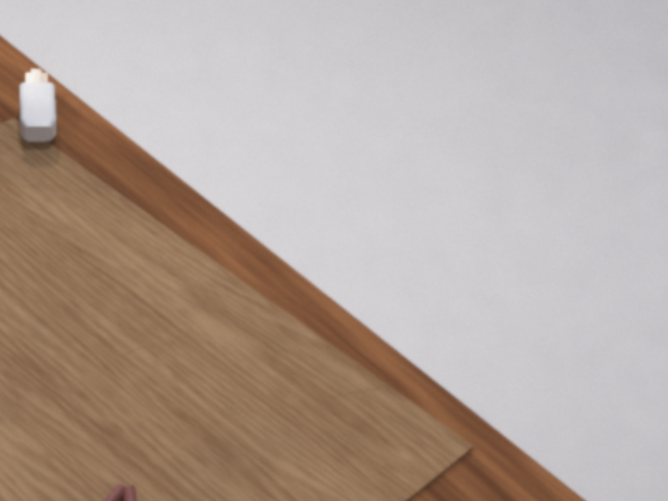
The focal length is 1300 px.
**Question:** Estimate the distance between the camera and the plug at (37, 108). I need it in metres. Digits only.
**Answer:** 0.67

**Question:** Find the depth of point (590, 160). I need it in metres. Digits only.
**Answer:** 2.29

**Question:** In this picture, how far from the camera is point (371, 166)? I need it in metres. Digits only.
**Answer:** 2.20

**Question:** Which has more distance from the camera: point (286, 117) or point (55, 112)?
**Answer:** point (286, 117)

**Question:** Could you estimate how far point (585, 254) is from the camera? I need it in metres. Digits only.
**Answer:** 2.07

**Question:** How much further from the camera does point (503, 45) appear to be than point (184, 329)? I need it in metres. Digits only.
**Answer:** 2.01

